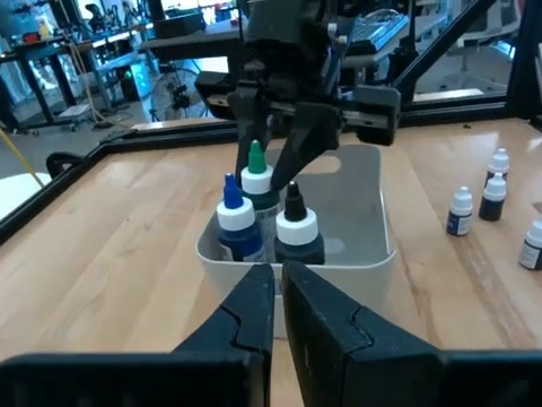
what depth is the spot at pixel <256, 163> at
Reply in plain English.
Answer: In camera coordinates, the spot at pixel <256, 163> has a depth of 11.8 inches.
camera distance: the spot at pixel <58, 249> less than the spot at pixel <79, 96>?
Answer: yes
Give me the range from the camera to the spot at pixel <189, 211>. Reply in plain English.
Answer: Along the camera's viewing axis, the spot at pixel <189, 211> is 18.7 inches out.
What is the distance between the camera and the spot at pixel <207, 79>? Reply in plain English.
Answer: The camera depth at the spot at pixel <207, 79> is 13.4 inches.
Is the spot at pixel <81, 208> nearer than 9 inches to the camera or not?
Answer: no
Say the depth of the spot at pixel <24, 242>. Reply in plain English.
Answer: Looking through the camera, the spot at pixel <24, 242> is about 18.1 inches away.
